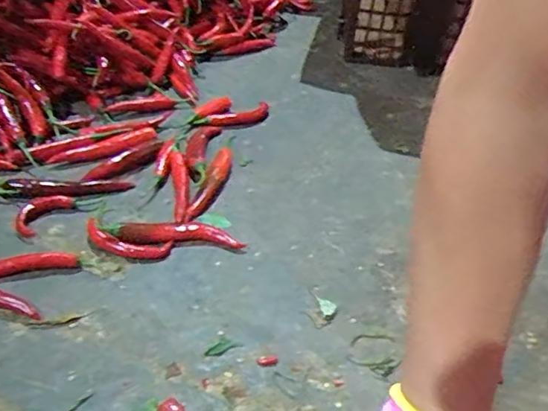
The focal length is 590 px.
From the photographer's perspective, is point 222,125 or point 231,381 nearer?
point 231,381

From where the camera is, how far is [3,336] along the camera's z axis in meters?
0.536

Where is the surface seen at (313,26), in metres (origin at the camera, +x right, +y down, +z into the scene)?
(0.082, -0.379, 1.248)

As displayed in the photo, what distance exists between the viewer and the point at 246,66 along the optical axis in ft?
3.444

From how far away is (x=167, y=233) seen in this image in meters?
0.650

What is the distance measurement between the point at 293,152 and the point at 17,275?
40.5 cm

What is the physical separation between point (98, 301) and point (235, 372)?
6.28 inches

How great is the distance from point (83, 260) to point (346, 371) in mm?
296

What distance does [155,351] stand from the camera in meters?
0.536

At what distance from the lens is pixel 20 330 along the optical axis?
54.2 centimetres

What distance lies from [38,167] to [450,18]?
73.3 cm

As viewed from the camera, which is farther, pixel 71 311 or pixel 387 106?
pixel 387 106

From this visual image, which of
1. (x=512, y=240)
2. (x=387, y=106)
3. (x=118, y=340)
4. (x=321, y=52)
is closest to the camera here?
(x=512, y=240)

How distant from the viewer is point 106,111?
0.869 m

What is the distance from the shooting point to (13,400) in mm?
484

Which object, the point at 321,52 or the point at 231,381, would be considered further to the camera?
the point at 321,52

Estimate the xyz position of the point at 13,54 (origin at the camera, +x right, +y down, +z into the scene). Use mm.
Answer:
(-374, -216, 828)

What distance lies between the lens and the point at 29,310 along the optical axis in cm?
55.4

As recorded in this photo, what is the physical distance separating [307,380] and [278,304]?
3.62 inches

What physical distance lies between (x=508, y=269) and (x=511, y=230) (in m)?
0.022

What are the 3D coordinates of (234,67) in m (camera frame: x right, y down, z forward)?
(-0.070, -0.246, 1.043)

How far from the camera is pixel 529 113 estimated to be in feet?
0.934

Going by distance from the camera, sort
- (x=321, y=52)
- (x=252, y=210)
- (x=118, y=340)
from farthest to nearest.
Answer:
1. (x=321, y=52)
2. (x=252, y=210)
3. (x=118, y=340)
